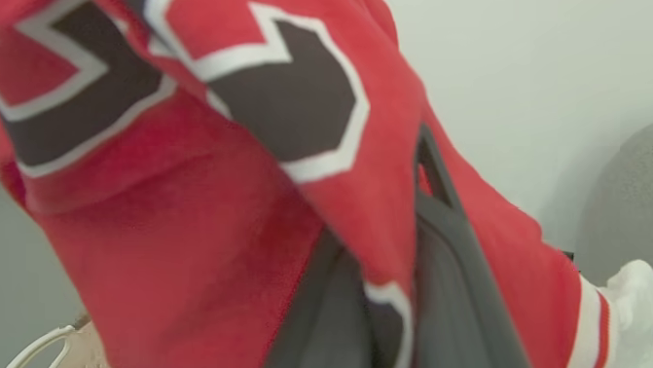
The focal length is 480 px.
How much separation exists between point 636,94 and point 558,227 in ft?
0.72

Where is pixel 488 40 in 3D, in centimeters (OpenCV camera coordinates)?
(18.2, -16.1, 51.6)

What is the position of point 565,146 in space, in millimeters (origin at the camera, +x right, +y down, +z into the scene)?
(292, -45, 566)

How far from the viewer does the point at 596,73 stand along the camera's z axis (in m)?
0.50

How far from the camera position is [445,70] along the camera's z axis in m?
0.56

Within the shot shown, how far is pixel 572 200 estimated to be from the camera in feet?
2.01

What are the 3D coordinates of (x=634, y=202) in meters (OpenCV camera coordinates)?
(0.263, 0.017, 0.394)

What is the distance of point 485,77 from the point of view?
0.55 m

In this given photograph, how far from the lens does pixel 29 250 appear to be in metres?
0.86

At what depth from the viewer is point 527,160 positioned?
23.51 inches

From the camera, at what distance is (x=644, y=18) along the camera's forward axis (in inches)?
17.44

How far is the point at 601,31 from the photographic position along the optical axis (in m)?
0.47

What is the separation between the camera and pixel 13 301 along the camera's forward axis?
2.539 feet
